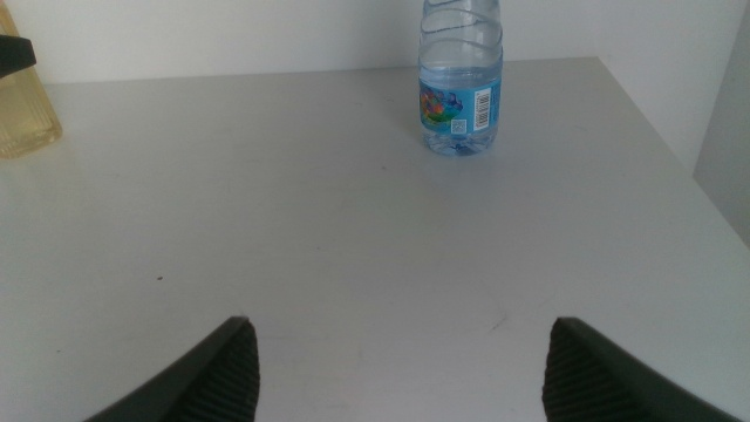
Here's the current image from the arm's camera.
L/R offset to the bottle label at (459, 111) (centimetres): right 6.1
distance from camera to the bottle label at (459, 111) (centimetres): 42.8
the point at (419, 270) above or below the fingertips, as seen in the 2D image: above
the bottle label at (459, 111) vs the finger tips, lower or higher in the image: higher
